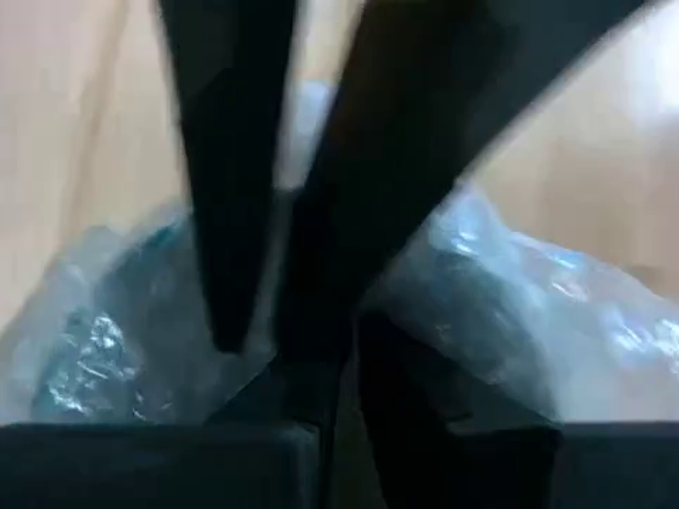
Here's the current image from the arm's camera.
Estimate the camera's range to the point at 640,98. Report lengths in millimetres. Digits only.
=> 161
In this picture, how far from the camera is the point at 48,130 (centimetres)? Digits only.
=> 12.8
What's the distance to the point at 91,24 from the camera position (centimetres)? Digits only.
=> 13.0
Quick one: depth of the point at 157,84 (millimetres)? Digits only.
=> 133
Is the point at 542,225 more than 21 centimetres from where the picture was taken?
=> No.
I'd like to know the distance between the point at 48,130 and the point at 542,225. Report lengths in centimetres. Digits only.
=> 15.5
